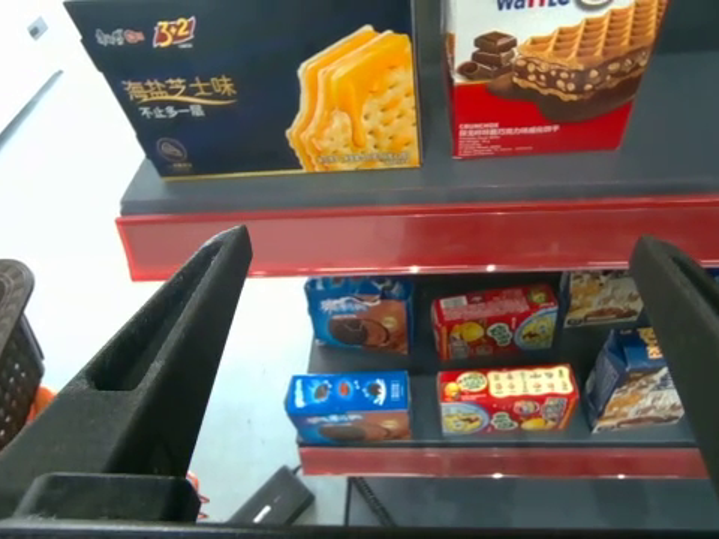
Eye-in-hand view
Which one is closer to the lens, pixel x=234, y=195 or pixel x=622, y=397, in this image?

pixel x=234, y=195

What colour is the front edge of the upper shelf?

The front edge of the upper shelf is red.

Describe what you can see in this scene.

Two shelf levels hold packaged snack boxes, with larger boxes on the upper level and smaller blue and red ones on the lower level. Dark gripper fingers reach in from the left and right sides of the view. A pale surface and some dark items are visible on the left.

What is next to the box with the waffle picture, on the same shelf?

A dark box with a picture of crackers and melted cheese is next to it, on the left.

